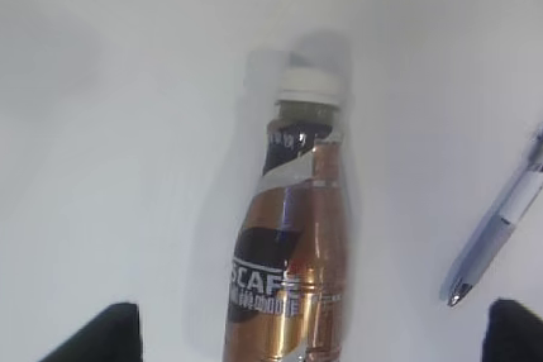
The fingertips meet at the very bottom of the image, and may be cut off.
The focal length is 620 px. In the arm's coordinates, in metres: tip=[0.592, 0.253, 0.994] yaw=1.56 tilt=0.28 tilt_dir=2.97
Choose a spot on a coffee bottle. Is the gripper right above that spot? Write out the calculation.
Coffee bottle: at (290, 280)
Where the gripper would land: (292, 216)
Error right in the image ≈ 0.000 m
Error up in the image ≈ -0.029 m
Image right, in the arm's axes = (cos(yaw), sin(yaw)) = (cos(1.56), sin(1.56)) = (0.011, 1.000)
Image up, in the arm's axes = (-sin(yaw), cos(yaw)) = (-1.000, 0.011)
Move = error right × image right + error up × image up = 0.000 × (0.011, 1.000) + (-0.029) × (-1.000, 0.011) = (0.029, 0.000) m
New position = tip + move = (0.592, 0.253) + (0.029, 0.000) = (0.621, 0.253) m
Distance to move = √(0.029² + 0.000²) = 0.029 m
Lined up (within 0.02 m)? 0.029 ≥ 0.02, so no
